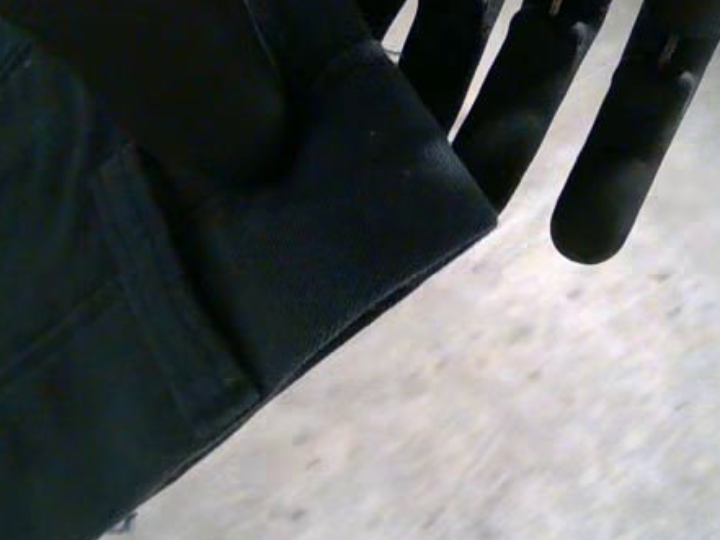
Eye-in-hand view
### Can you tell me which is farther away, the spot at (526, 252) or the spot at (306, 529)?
the spot at (526, 252)

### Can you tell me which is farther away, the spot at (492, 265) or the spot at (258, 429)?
the spot at (492, 265)

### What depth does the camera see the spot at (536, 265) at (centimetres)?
71.2 centimeters

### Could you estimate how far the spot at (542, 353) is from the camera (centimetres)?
64.5 centimeters

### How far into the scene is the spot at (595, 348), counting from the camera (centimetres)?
66.6 centimeters

